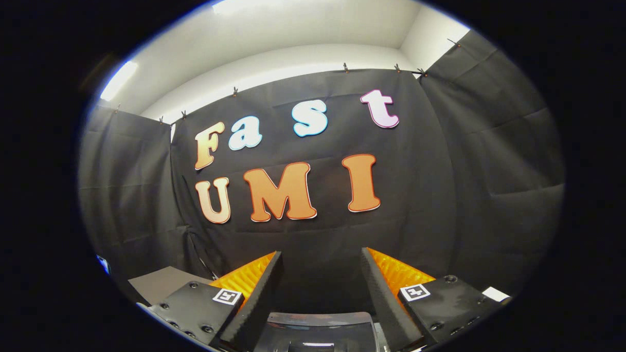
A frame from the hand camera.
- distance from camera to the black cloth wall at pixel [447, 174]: 729 millimeters.
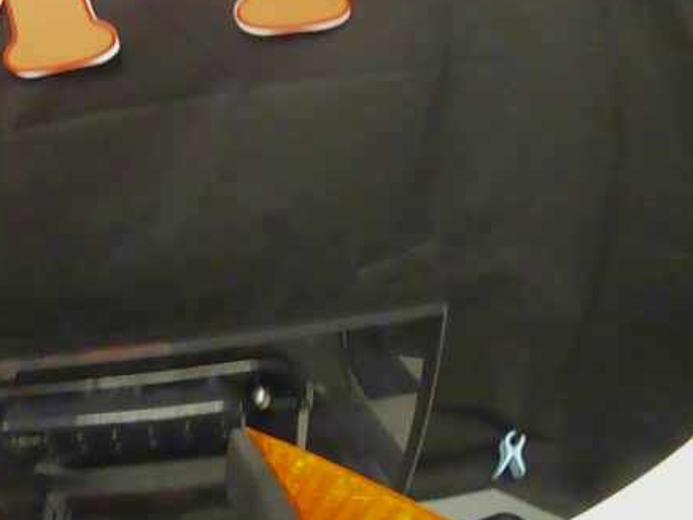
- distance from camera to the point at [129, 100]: 614 millimeters.
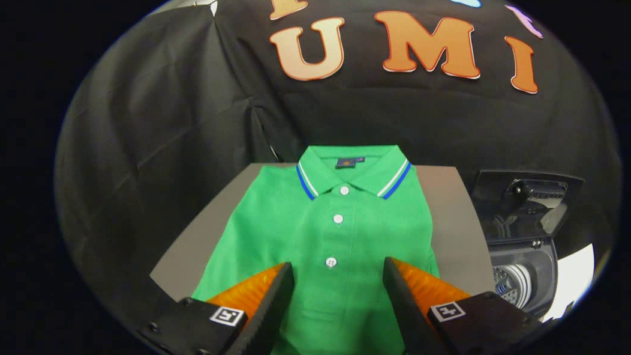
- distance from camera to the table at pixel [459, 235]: 153 millimeters.
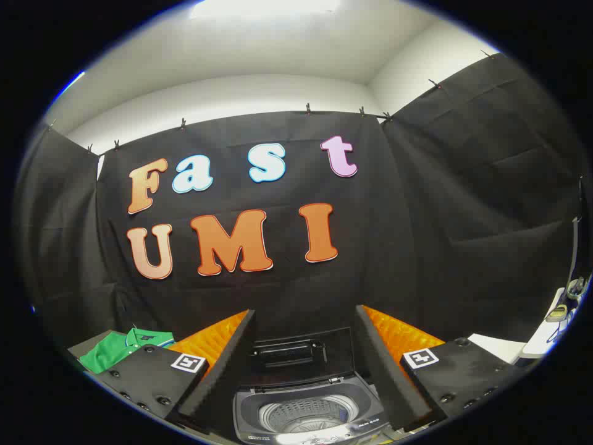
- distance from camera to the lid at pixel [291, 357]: 403 millimeters.
